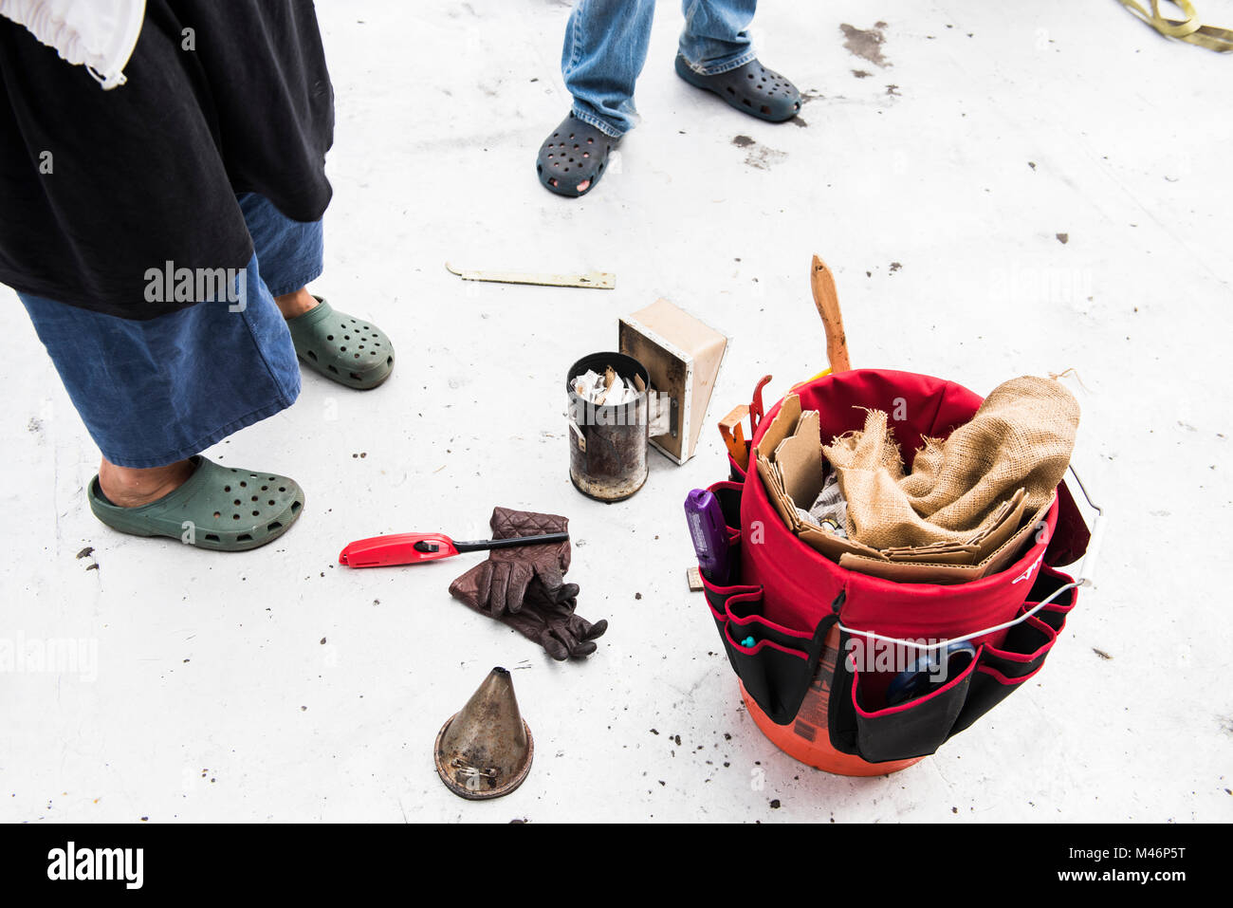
Query: How big is the green croc shoe at [210, 509] along its longest side (cm)? Round it.
Result: around 29 centimeters
Query: Which is the far one, the green croc shoe at [210, 509] or the red fabric bucket liner?
Result: the green croc shoe
Query: Edge to edge, how wide is the green croc shoe at [210, 509] (cm)? Round it.
Result: around 12 centimeters
